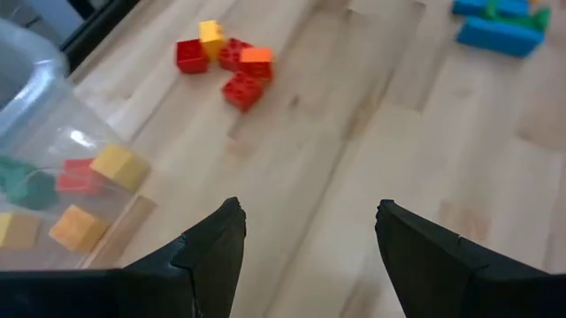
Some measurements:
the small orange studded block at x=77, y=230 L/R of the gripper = left
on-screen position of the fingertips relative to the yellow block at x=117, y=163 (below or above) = below
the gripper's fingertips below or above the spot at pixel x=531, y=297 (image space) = above
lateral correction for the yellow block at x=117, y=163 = left 16.9 cm
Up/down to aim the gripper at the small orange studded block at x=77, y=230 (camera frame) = down
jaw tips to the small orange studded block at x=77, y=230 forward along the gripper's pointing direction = 12.5 cm
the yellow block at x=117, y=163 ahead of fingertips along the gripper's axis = 15.3 cm
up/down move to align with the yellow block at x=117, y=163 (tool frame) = down 3.8 cm
